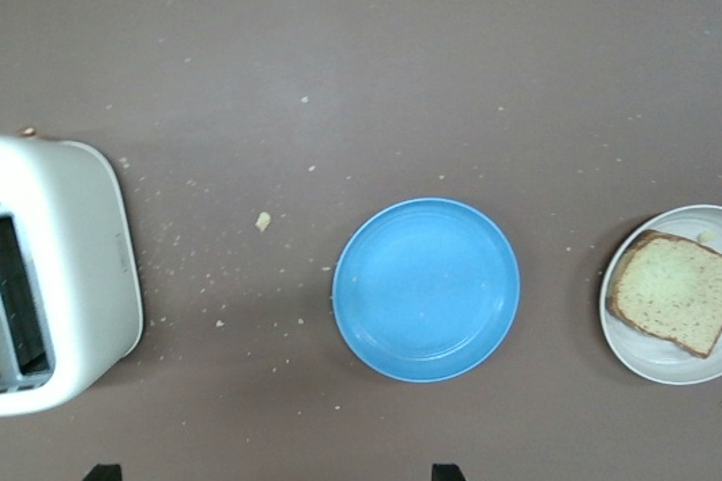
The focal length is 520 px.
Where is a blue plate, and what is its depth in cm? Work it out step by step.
Pixel: (427, 287)
Edge pixels: (358, 358), (493, 223)
Size in the image = sqrt((493 - 358)^2 + (358 - 223)^2) = 191 px
True size: about 20.0 cm
Depth = focal length * true size / size in the image = 520 * 20.0 / 191 = 54.5 cm
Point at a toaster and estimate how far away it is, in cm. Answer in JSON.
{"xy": [80, 270], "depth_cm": 42.3}
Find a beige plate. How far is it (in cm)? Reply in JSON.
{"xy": [645, 353], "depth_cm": 58.4}
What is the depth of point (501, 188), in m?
0.559
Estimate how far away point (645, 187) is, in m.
0.562
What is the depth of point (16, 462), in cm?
60.1
